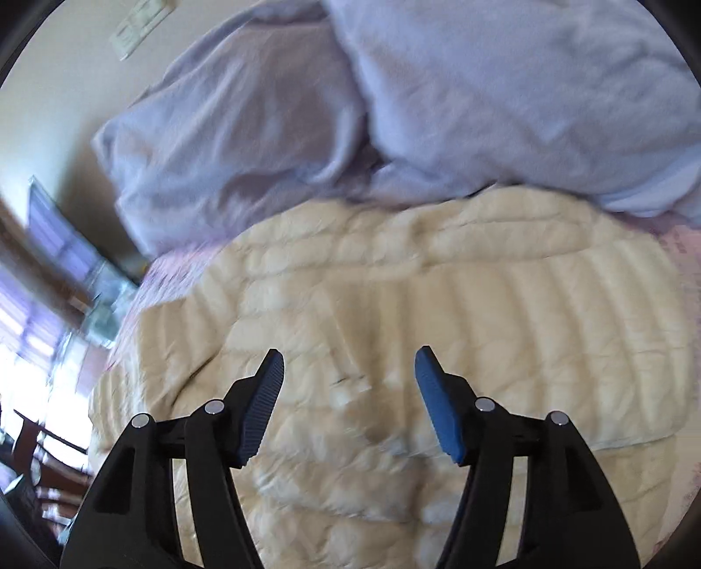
[request] what is distance of the jacket at (394, 307) to the camera
If it isn't there, say 'NOT_FOUND'.
[reply] That's 21.8cm.
[request] What distance is pixel (523, 126) from the camera at?
[reply] 18.1cm or so.
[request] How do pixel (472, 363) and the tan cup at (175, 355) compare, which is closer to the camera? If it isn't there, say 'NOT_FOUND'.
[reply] NOT_FOUND
